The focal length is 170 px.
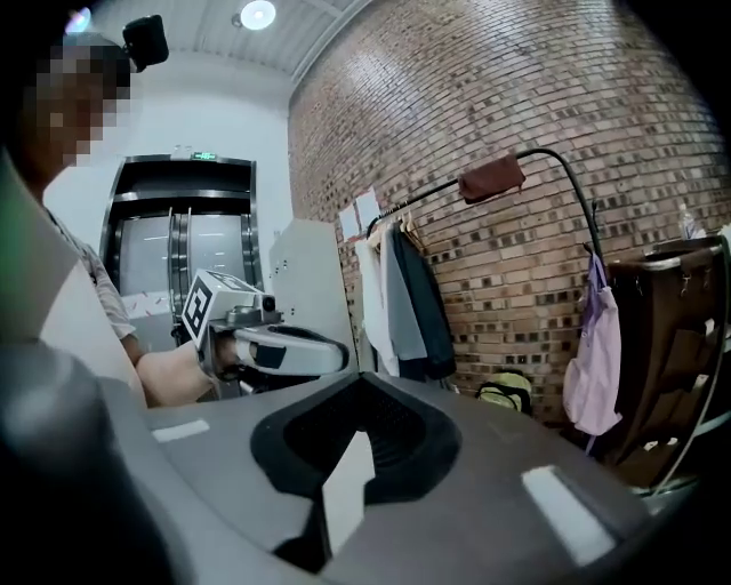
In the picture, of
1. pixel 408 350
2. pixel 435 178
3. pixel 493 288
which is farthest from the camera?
pixel 435 178

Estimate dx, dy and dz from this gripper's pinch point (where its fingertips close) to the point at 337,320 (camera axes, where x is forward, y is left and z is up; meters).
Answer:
(1.471, 0.240, -0.238)

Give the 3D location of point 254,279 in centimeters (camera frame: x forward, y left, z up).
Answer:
(206.6, 145.7, 13.0)

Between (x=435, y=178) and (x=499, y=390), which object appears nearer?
(x=499, y=390)

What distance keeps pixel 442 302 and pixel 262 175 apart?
2.92 m

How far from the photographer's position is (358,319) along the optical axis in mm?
1593

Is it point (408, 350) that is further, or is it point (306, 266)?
point (306, 266)

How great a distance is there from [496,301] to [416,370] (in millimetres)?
559

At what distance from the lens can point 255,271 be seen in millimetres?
2029

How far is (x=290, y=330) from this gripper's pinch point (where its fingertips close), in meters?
0.11

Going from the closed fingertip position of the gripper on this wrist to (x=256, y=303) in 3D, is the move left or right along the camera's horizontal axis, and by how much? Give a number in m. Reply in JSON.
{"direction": "left", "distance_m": 0.124}

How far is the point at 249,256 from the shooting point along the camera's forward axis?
206.9 cm

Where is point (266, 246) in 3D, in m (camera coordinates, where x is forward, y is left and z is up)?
(2.128, 1.319, 0.583)

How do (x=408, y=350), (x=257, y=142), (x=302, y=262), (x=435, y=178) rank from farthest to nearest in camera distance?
(x=257, y=142) → (x=302, y=262) → (x=435, y=178) → (x=408, y=350)

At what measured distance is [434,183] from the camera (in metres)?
0.91

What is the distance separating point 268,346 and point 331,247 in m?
1.58

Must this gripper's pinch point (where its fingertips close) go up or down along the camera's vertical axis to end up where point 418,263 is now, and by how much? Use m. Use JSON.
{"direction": "up", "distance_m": 0.156}

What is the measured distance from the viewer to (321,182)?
5.754 feet

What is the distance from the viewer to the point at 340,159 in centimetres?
147.5

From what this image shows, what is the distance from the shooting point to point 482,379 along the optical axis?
33.14 inches

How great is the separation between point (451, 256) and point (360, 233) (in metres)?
0.79

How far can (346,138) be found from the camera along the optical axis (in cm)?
138.0

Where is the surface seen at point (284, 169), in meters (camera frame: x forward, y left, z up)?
(2.373, 1.305, 1.974)

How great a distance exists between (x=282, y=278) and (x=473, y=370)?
1.79 m

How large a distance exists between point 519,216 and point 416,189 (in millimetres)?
627

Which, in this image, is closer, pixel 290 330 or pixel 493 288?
pixel 290 330

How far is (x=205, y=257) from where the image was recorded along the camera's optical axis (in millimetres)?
1704
